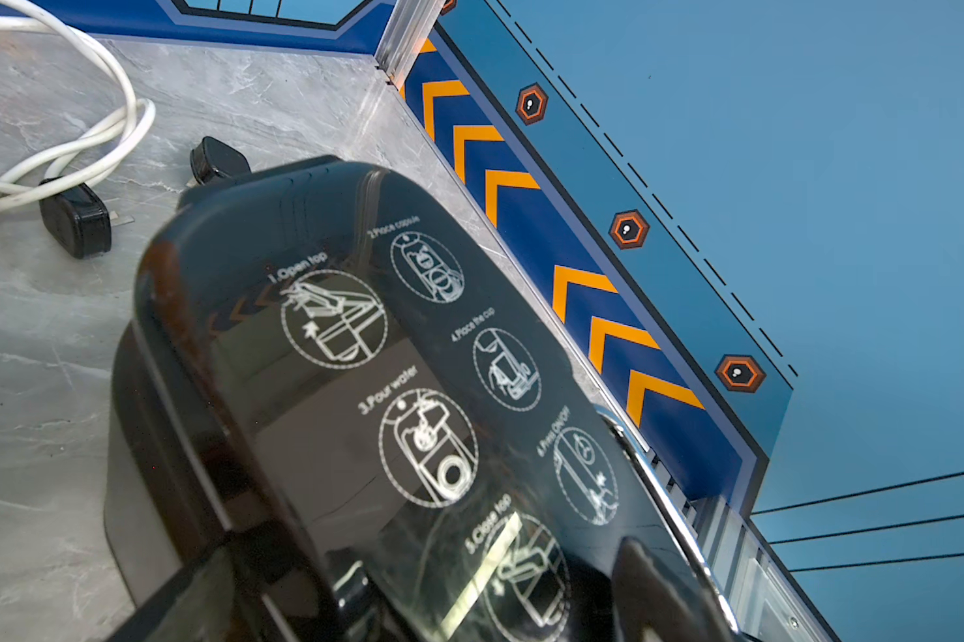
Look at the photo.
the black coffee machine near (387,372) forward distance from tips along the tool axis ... 2.2 cm
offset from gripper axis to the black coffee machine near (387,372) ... left: 0.9 cm, up: 3.2 cm
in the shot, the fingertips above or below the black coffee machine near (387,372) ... below
